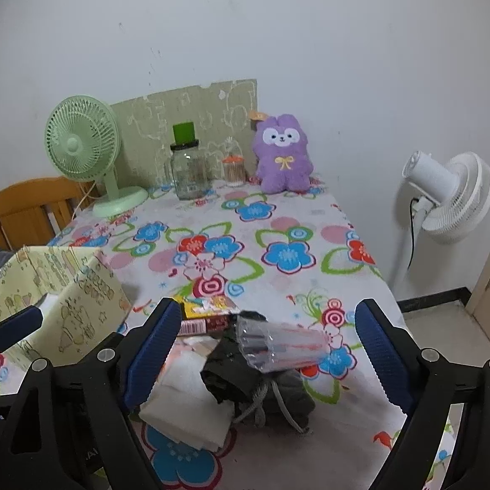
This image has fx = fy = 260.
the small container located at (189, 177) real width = 0.089 m
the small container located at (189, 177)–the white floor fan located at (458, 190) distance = 0.704 m
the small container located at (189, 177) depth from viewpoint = 0.597 m
